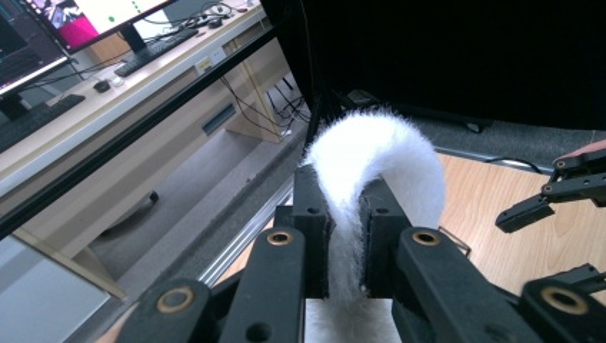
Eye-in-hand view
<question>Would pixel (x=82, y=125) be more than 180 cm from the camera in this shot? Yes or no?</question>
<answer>No</answer>
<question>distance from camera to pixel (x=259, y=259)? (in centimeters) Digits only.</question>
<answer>6.6</answer>
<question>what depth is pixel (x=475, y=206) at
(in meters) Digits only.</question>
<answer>0.535</answer>
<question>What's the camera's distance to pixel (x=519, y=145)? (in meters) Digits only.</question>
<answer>1.344</answer>
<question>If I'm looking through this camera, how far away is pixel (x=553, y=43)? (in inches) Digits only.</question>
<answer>41.6</answer>
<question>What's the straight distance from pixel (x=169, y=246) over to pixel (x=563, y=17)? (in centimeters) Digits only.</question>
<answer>185.4</answer>
